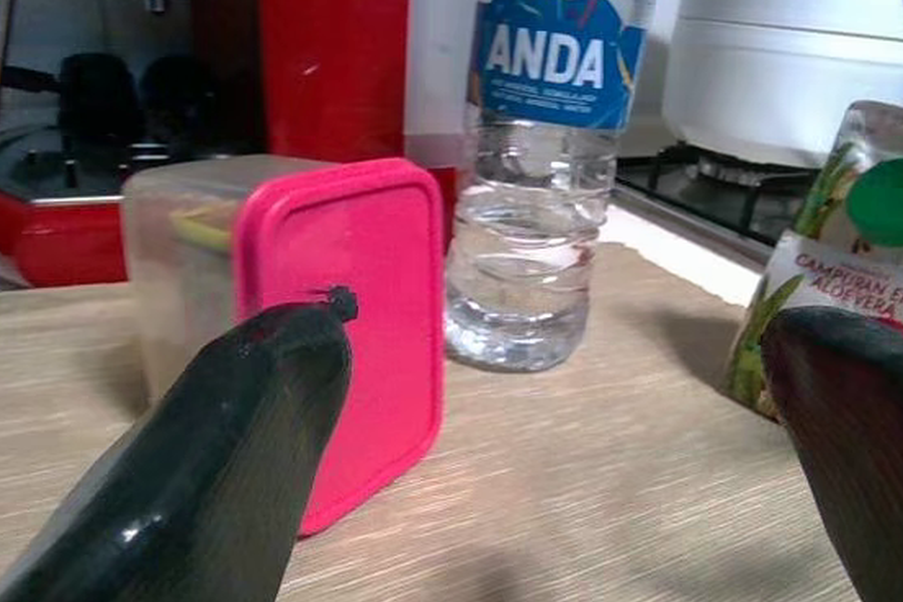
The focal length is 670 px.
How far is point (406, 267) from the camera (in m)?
0.178
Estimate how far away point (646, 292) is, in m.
0.346
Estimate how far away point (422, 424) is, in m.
0.199
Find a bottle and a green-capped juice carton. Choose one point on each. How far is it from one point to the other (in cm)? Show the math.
Bottle: pixel (547, 118), depth ≈ 21.5 cm
Green-capped juice carton: pixel (861, 269), depth ≈ 21.3 cm
Gap across the image ≈ 11.2 cm
Depth gap = 21.5 - 21.3 = 0.2 cm
Distance = sqrt(gap across the image^2 + depth gap^2) = sqrt(11.2^2 + 0.2^2) = 11.2 cm
